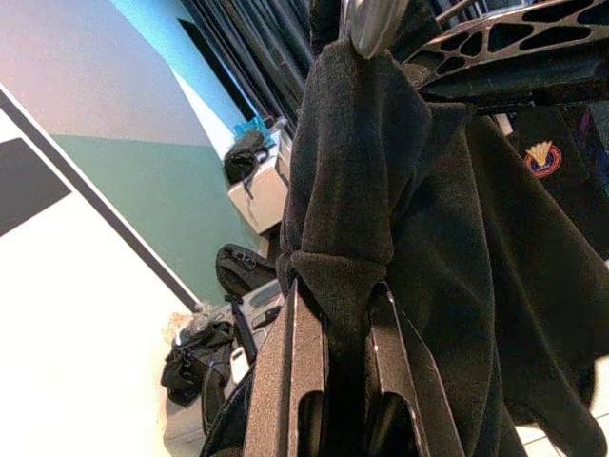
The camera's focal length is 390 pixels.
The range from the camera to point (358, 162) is 76 mm.
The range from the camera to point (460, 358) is 102 mm.
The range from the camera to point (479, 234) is 110 mm.
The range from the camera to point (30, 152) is 1101 mm.
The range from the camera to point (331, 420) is 71 mm.
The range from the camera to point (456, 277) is 106 mm.
